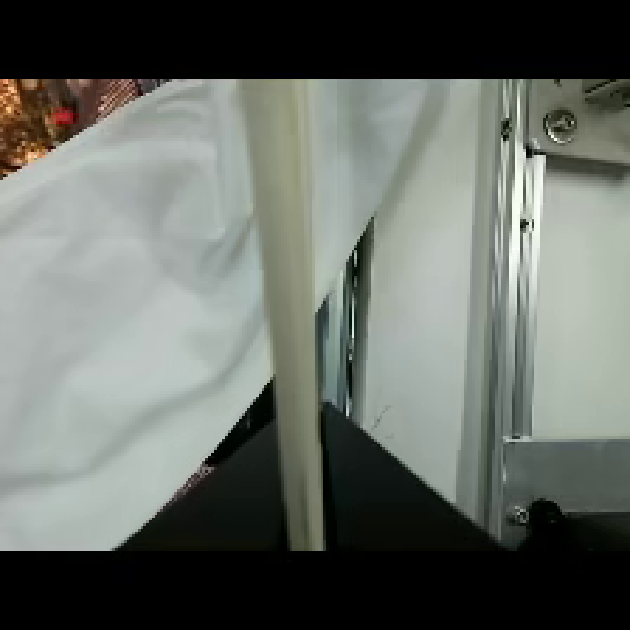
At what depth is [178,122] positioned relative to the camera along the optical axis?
313 mm

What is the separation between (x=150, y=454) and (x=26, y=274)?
0.099 m

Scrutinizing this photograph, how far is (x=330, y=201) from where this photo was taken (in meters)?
0.341

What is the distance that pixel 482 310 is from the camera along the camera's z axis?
0.382 metres

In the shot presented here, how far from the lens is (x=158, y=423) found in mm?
317

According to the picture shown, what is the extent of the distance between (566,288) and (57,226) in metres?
0.285

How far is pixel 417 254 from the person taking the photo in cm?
36.7

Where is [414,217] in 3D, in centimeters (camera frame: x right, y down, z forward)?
(6.6, -5.8, 36.6)

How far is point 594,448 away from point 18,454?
0.317m

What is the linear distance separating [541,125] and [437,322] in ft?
0.401

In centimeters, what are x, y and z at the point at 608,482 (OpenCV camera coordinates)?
(18.7, 9.3, 40.0)

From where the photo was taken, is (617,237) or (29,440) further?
(617,237)

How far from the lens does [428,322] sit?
371 mm

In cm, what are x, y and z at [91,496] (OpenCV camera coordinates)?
(-9.2, 7.8, 30.8)

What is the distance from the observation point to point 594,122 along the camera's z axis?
38.2 centimetres

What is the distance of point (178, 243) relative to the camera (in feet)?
1.041

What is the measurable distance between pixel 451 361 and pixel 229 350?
0.424 feet

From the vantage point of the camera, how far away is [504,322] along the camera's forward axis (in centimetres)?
38.0

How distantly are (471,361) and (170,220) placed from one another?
18.4 cm
